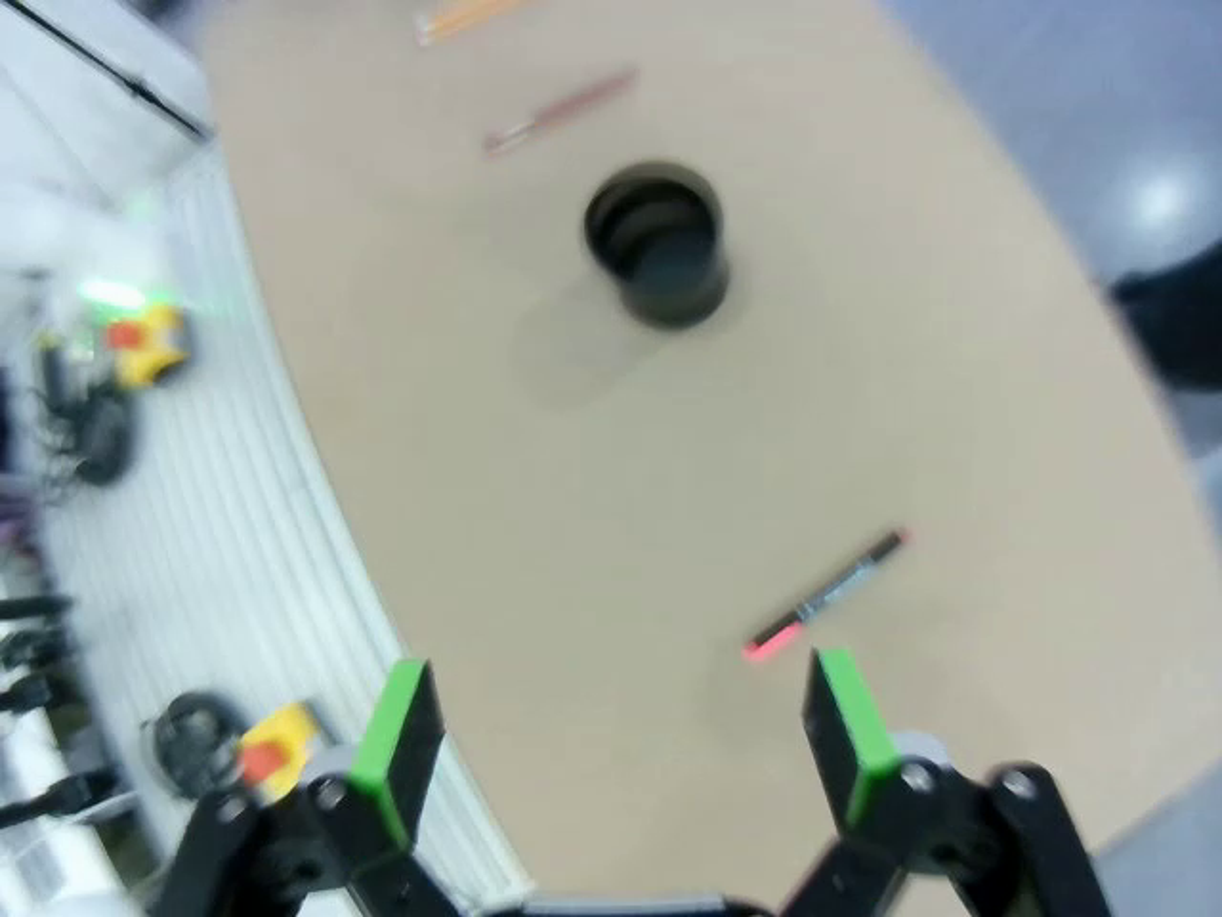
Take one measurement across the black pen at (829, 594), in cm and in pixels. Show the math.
Actual size ≈ 13.4 cm
Edge pixels: (746, 657), (906, 536)
Size in pixels = √((906 − 746)² + (657 − 536)²) = 201 px
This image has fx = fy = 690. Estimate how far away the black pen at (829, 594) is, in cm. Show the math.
Distance = focal length × actual size / size in pixels = 690 × 13.4 / 201 = 46.0 cm
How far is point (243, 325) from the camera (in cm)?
71.3
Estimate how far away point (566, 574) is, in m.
0.486
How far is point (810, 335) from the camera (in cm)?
46.1
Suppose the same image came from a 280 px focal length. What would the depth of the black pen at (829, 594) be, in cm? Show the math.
Distance = focal length × actual size / size in pixels = 280 × 13.4 / 201 = 18.7 cm
